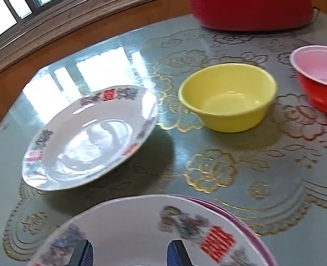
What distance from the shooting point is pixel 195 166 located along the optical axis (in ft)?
0.86

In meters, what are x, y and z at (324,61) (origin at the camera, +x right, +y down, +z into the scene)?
(0.230, -0.112, 0.286)

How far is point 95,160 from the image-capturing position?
307 millimetres

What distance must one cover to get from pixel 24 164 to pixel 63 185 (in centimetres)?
9.7

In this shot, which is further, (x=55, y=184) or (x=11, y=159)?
(x=11, y=159)

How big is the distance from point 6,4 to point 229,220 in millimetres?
1744

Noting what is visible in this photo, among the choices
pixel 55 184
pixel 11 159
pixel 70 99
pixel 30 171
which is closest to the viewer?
pixel 55 184

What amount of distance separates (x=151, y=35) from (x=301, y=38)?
408 mm

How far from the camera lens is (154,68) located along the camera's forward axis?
0.49 m

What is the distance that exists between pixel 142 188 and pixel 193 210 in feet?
0.34

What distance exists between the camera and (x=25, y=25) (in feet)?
4.37

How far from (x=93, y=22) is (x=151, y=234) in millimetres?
1394

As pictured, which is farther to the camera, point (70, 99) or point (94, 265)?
point (70, 99)

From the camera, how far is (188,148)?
0.29 metres

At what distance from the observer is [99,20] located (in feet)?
4.26

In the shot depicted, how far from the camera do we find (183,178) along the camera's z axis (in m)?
0.25

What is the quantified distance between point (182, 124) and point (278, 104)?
134 mm

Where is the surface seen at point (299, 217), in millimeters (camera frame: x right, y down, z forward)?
(123, 67, 184)

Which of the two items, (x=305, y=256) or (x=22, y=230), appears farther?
(x=22, y=230)

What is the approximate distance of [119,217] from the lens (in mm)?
185

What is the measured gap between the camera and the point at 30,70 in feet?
4.69

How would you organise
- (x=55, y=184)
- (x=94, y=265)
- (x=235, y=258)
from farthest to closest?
(x=55, y=184) > (x=94, y=265) > (x=235, y=258)

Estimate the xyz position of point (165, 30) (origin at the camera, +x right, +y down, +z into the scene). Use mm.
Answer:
(14, -306, 686)
